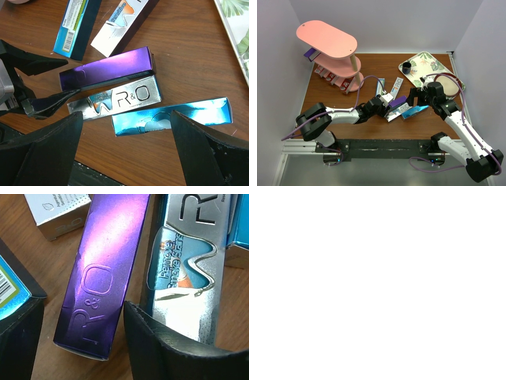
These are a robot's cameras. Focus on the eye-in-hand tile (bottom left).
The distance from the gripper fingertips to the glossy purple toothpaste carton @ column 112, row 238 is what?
5.2 centimeters
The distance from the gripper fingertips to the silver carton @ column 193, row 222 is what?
10.2 centimeters
